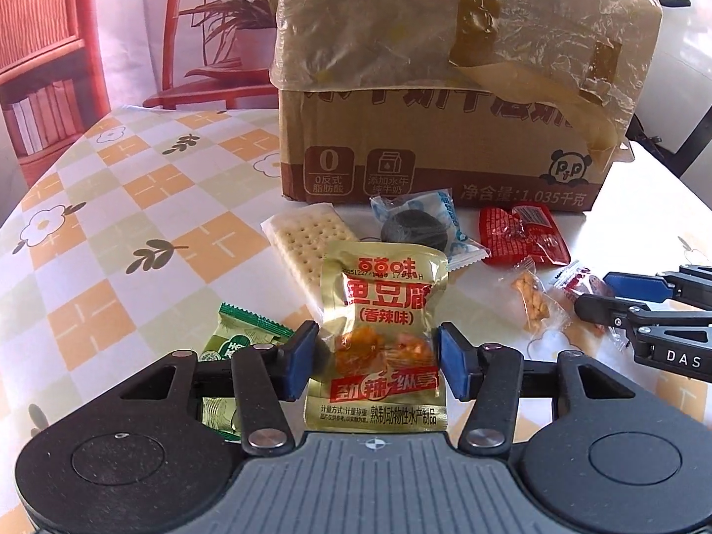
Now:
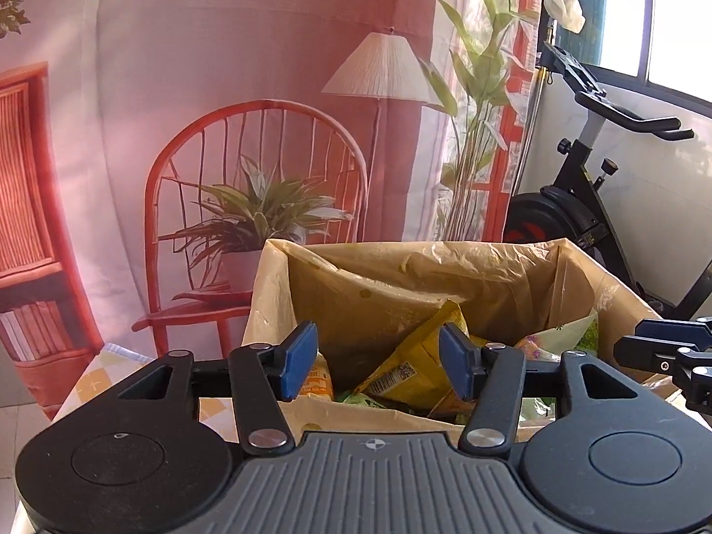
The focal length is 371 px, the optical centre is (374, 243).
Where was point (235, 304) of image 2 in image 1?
[245, 83]
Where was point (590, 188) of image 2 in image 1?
hidden
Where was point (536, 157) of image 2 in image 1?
hidden
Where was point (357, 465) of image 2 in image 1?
on the gripper
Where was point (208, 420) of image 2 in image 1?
[214, 124]
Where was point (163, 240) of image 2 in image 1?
[183, 15]
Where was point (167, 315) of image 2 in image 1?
[178, 93]
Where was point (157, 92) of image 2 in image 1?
out of view
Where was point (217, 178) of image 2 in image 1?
out of view
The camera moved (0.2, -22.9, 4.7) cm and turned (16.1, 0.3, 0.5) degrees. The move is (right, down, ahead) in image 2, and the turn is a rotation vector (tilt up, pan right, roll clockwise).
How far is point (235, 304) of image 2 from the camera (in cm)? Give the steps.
In image 1: (245, 83)
Lens distortion: too large to triangulate
Depth ≈ 63.4 cm
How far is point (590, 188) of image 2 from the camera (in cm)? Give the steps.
In image 1: hidden, so can't triangulate
Depth ≈ 101.2 cm
